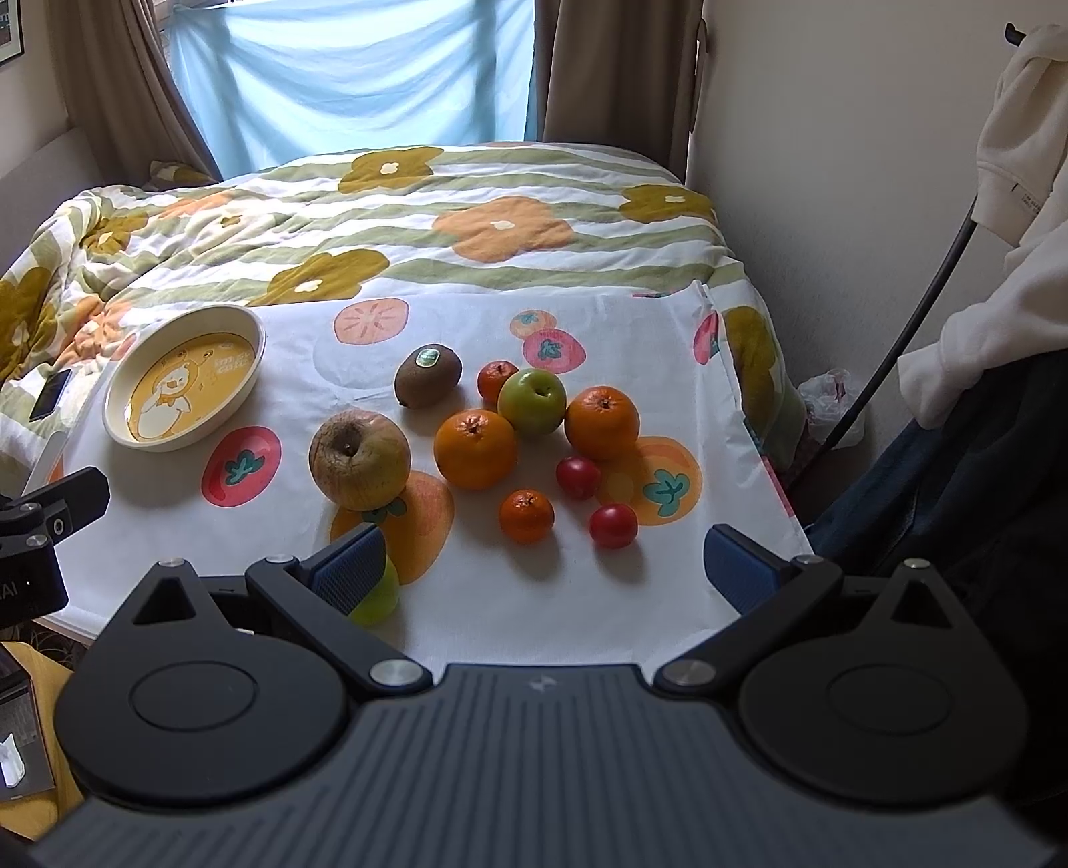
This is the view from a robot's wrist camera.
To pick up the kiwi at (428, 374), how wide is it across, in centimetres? 6.1
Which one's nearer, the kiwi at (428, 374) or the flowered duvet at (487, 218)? kiwi
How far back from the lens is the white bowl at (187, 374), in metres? 0.421
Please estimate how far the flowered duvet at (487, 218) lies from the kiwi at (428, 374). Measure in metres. 0.704
